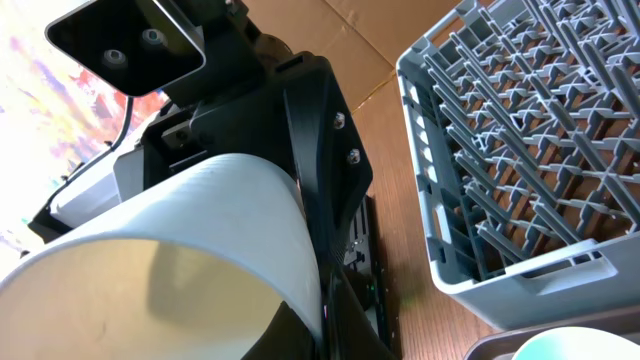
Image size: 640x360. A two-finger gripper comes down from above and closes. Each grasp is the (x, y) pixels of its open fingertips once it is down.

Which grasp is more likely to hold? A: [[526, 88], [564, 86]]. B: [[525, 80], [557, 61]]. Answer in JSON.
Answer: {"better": "A", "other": "slips"}

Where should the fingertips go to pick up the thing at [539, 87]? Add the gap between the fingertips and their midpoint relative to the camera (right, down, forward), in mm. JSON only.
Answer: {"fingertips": [[528, 89], [562, 70]], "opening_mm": 43, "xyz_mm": [307, -132, 433]}

